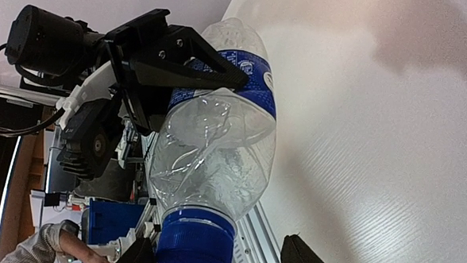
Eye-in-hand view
1. If the bottle seen at (214, 152) were moved to exactly where the blue cap seen at (195, 243) is, would it look smaller in the photo?
no
2. Which would a lidar pulse from the camera bounce back from sooner: the bottle seen at (214, 152) or the blue cap seen at (195, 243)?
the blue cap
